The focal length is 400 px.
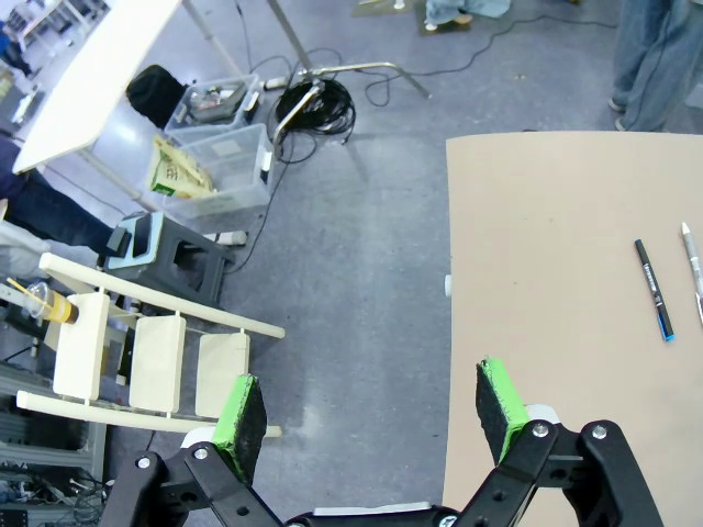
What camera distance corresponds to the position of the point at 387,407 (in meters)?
1.29

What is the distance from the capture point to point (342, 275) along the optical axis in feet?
4.99

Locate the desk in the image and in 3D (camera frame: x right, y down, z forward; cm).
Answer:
(572, 363), at (25.0, 10.7, 39.1)

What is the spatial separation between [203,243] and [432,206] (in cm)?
92.8

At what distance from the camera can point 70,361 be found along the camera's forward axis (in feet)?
3.00

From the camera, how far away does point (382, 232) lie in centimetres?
153.1

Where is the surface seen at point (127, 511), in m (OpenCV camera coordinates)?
(-0.052, 0.057, 0.070)

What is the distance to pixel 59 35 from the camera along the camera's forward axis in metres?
3.93

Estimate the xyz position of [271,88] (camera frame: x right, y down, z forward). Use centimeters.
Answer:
(-45.1, -103.1, 209.3)

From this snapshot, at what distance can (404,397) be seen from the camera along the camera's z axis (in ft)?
4.21

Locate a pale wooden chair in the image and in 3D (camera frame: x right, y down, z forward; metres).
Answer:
(142, 351), at (-0.685, 0.275, 1.167)

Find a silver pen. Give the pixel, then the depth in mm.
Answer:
[694,260], 366 mm

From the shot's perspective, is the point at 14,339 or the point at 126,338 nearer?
the point at 126,338

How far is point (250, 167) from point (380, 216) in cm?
73.5

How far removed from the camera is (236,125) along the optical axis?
1.84 metres

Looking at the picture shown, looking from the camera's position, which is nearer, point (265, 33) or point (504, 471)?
point (504, 471)

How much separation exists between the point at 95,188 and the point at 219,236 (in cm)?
141.9

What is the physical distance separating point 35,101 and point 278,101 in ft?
12.97

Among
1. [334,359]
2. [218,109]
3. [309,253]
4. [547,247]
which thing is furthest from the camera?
[218,109]

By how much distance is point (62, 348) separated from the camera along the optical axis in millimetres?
942
